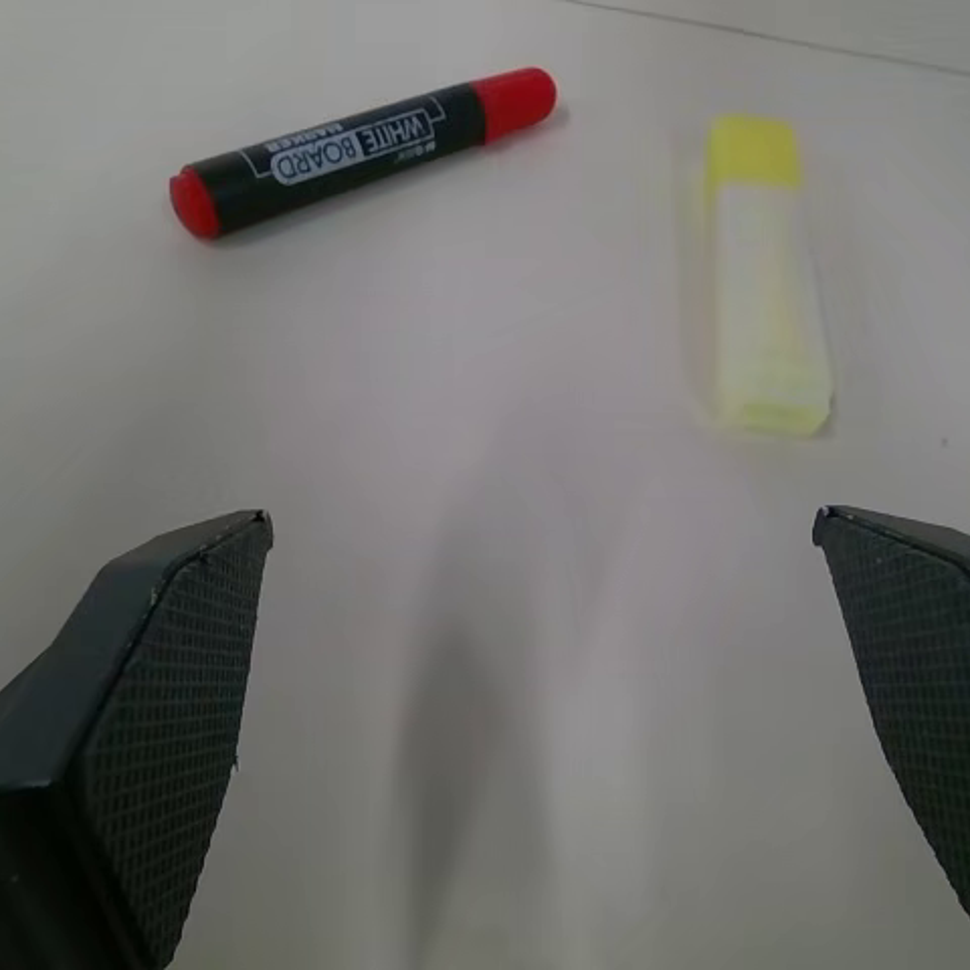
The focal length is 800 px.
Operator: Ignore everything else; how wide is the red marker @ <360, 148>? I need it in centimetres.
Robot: My estimate is 1.8 centimetres.
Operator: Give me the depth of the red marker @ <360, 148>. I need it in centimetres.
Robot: It's roughly 21.4 centimetres from the lens.
